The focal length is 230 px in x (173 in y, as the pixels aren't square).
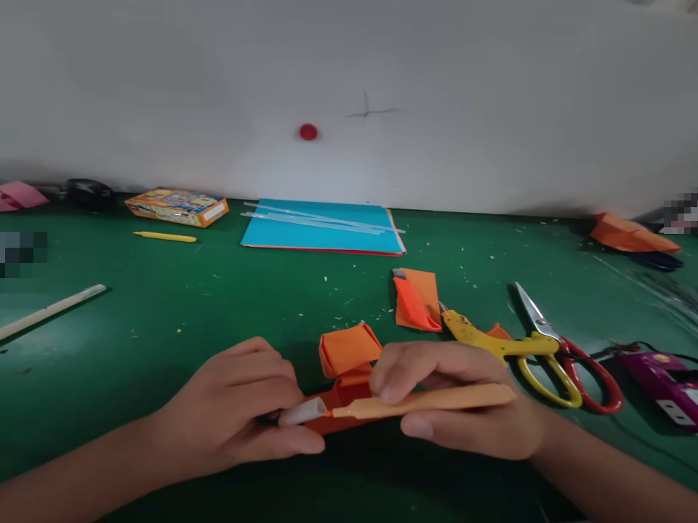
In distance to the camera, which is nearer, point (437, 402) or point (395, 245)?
point (437, 402)

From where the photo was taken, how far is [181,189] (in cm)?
47.5

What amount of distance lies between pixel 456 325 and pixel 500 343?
2.11 inches

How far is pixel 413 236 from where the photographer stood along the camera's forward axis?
513mm

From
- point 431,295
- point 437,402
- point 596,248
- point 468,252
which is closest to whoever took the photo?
point 437,402

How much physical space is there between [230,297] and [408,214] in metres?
0.470

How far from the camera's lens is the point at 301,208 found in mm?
532

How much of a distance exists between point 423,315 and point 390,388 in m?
0.210

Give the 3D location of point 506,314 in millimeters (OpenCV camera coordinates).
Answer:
(243, 110, 372)

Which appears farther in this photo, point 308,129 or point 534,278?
point 534,278

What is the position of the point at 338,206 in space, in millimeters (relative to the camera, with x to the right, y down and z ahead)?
(-26, -175, 562)

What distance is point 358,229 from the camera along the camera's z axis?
19.43 inches

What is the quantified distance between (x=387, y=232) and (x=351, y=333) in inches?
12.78

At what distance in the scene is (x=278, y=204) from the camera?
1.748 feet

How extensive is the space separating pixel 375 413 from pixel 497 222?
2.119 ft

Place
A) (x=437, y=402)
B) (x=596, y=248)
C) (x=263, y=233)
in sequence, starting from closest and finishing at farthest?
(x=437, y=402), (x=263, y=233), (x=596, y=248)

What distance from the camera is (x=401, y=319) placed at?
1.097 ft

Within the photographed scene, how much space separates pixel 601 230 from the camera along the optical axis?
58.5 centimetres

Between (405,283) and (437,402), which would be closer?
(437,402)

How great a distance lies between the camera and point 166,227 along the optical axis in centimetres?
42.4

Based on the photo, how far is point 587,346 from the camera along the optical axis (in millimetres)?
349

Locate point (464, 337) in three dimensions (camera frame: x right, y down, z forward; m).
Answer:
(0.150, 0.131, 0.310)

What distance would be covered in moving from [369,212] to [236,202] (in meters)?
0.306
